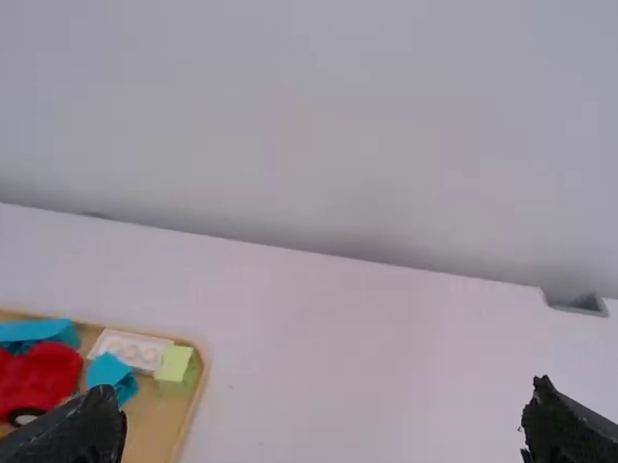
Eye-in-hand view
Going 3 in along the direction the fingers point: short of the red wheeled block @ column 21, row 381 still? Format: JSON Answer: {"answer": true}
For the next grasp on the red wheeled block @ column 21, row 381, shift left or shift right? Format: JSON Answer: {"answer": "left"}
